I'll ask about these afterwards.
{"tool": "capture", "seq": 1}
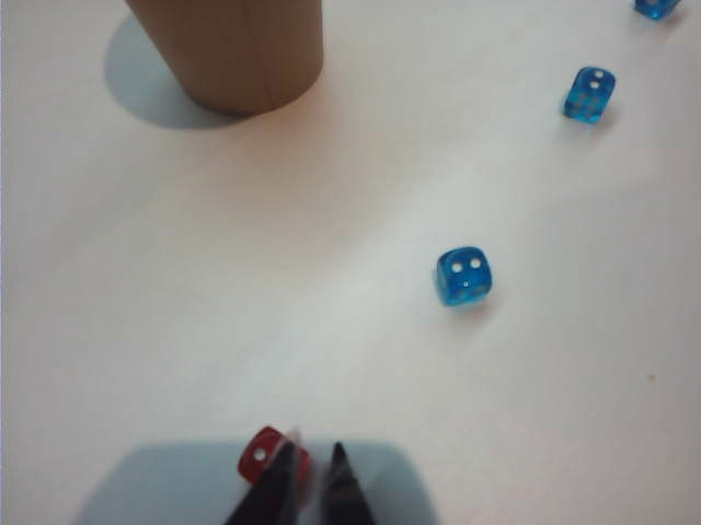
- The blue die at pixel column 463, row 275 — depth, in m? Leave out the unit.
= 0.12
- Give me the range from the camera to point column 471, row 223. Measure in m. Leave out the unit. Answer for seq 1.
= 0.14
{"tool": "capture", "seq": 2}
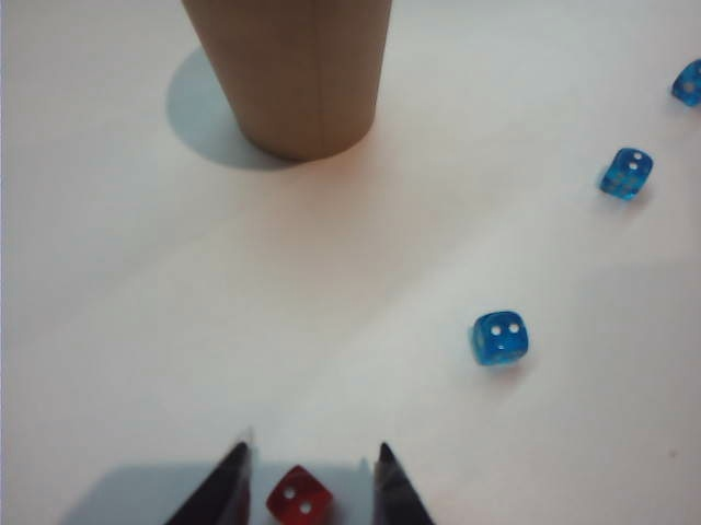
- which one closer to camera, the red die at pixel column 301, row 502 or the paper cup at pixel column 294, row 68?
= red die
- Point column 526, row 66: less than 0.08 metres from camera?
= no
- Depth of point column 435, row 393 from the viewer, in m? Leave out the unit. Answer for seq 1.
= 0.12
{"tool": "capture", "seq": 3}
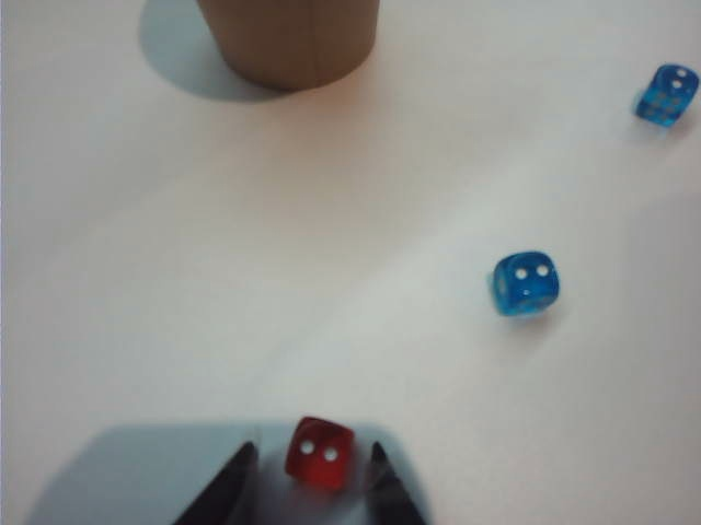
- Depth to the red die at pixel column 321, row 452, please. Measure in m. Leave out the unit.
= 0.10
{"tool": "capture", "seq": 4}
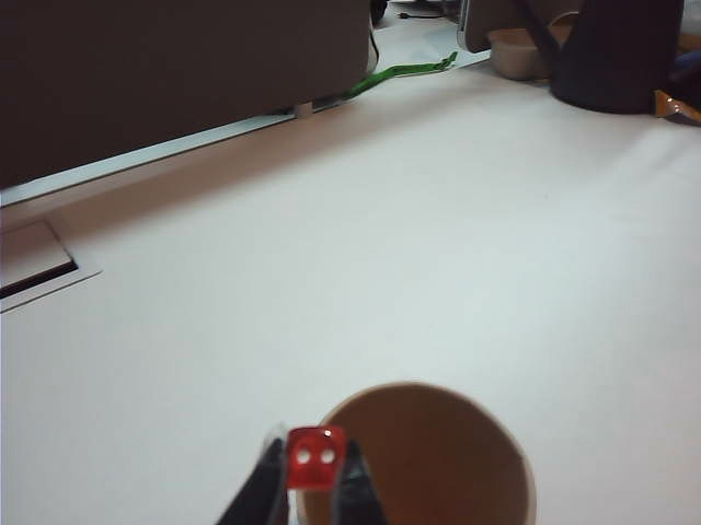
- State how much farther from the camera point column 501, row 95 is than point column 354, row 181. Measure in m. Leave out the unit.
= 0.20
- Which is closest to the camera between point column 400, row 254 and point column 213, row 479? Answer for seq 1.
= point column 213, row 479
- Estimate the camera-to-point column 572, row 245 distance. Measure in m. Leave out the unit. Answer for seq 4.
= 0.42
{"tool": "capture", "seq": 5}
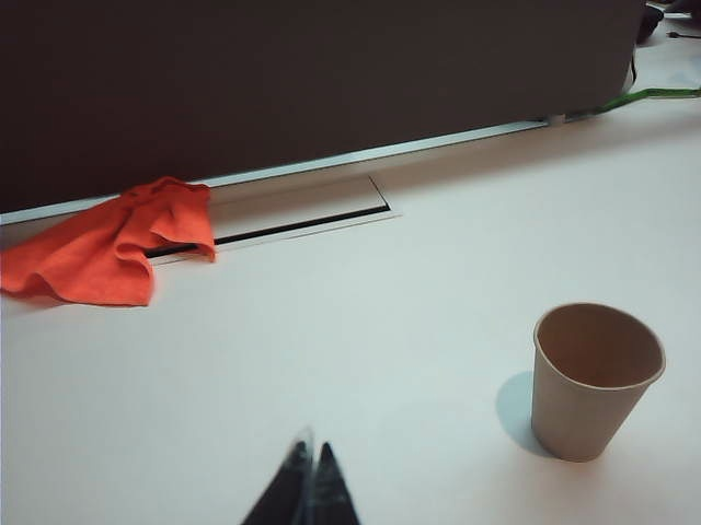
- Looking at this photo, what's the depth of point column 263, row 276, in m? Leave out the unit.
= 0.53
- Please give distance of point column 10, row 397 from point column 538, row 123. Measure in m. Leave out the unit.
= 0.75
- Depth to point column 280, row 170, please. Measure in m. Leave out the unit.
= 0.71
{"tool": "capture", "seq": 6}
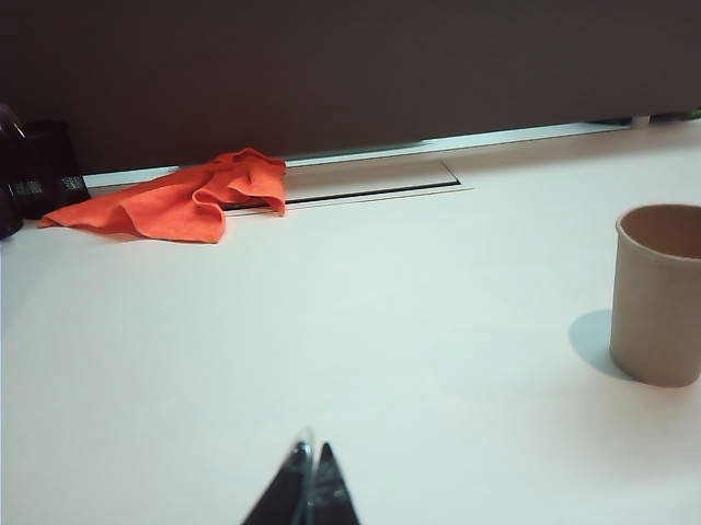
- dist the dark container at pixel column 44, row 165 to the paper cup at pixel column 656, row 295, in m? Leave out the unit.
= 0.63
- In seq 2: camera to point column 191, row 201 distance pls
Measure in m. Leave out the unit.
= 0.17
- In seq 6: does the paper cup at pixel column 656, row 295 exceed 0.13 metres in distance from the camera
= yes
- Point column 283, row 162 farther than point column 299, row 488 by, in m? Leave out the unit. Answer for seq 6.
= 0.60
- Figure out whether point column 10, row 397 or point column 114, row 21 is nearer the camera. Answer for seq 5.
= point column 10, row 397
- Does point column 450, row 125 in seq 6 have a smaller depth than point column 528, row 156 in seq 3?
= no
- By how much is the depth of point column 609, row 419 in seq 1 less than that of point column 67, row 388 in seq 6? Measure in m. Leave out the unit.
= 0.22
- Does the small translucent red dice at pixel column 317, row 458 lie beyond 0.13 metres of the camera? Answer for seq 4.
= no
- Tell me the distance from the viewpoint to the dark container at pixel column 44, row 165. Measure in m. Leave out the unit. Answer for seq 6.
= 0.59
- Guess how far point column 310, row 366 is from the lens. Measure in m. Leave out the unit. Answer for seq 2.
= 0.14
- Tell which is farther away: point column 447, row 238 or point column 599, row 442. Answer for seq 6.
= point column 447, row 238
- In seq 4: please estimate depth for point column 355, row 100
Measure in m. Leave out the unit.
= 0.69
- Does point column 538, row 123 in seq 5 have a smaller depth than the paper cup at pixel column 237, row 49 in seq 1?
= no
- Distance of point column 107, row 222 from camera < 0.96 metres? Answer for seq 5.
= yes
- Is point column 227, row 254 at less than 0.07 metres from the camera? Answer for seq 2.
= no
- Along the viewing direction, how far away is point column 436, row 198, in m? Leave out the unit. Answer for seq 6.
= 0.58
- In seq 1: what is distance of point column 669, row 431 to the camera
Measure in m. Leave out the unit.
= 0.11
